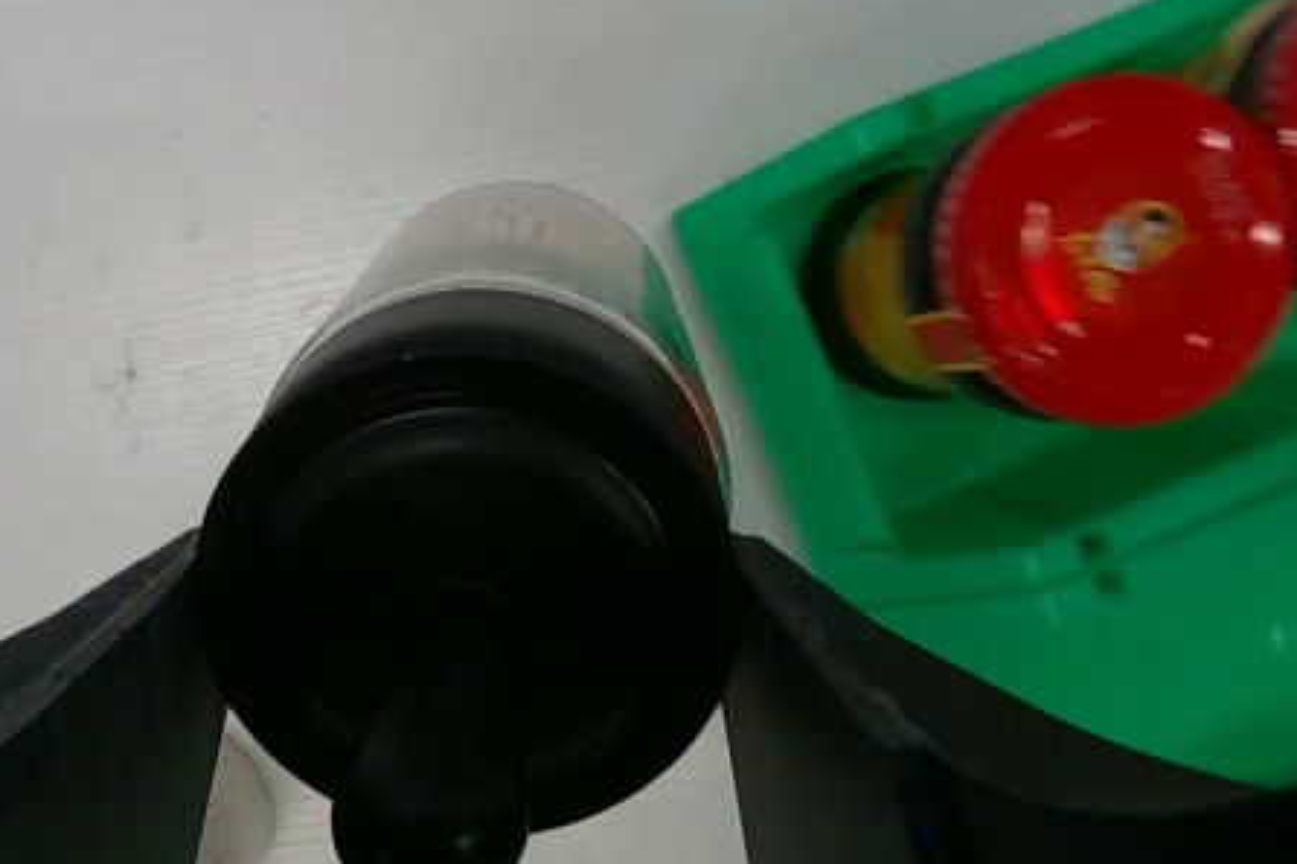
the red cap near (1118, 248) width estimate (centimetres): 6.3
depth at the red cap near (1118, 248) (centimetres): 20.8
